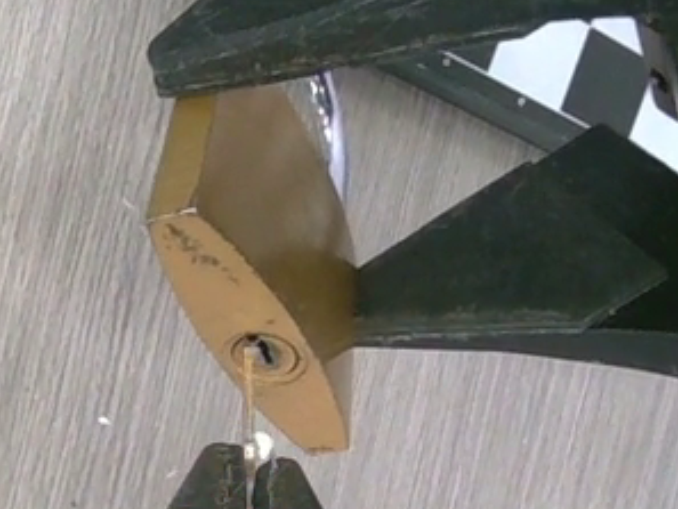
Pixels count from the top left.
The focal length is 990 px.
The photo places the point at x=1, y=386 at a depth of 33.2 cm.
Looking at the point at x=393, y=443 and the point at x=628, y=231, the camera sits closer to the point at x=628, y=231.
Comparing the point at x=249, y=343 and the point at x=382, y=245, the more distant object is the point at x=382, y=245.
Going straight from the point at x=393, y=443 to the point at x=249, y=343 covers 23.9 cm.
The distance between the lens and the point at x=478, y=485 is 41.6 cm.
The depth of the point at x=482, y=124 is 40.7 cm.
